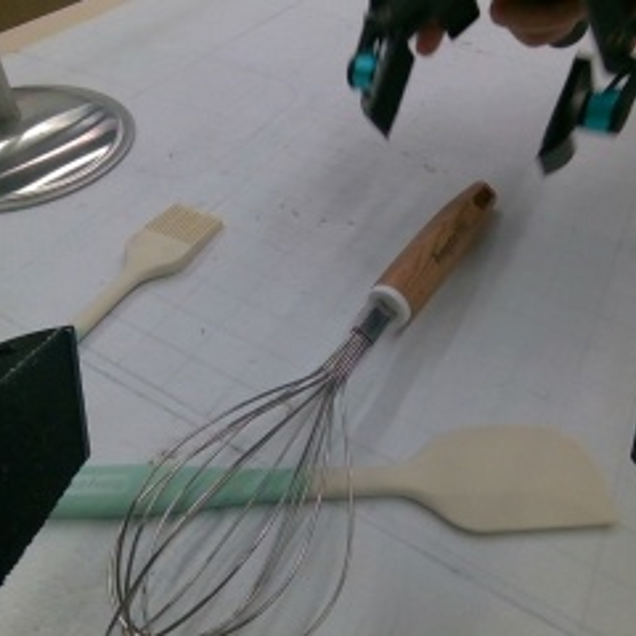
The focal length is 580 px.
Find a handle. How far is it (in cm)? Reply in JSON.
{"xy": [425, 263], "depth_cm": 25.1}
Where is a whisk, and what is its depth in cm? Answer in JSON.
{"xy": [205, 563], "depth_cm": 18.4}
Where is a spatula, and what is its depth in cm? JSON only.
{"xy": [176, 234], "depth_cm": 28.9}
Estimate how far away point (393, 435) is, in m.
0.219
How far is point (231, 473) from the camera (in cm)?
20.4
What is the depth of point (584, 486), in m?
0.205
